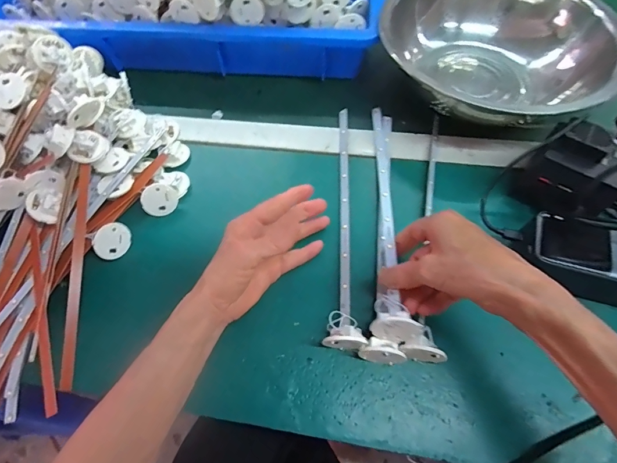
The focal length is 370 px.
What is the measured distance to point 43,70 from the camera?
370mm

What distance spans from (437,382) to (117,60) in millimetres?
549

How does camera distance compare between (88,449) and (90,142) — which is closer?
(88,449)

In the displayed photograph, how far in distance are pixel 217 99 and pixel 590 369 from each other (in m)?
0.500

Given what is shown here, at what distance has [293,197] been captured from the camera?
0.360 m

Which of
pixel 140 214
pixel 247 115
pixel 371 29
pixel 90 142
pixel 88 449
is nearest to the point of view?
pixel 88 449

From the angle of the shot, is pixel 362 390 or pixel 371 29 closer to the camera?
pixel 362 390

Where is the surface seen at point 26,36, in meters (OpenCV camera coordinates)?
(-0.320, -0.220, 0.388)

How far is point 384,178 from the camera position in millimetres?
425

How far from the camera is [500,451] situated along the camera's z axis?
31.8 cm

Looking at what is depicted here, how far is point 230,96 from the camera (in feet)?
1.714

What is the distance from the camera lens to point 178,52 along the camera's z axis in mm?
478

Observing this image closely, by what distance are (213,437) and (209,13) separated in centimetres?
51.5

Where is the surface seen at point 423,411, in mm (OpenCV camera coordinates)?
(97, 154, 328)

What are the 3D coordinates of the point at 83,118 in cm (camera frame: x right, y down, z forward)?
(-23.4, -11.8, 36.2)

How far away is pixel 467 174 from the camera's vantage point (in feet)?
1.416

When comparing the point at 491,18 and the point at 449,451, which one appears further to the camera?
the point at 491,18

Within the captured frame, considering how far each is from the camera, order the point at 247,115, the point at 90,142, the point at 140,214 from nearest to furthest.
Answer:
1. the point at 90,142
2. the point at 140,214
3. the point at 247,115

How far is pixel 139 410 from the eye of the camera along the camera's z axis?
0.281m

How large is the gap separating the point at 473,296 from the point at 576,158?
0.693 feet

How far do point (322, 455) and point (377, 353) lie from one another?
23.8 cm

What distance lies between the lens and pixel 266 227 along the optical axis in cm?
35.0

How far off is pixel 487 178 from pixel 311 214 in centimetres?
20.1
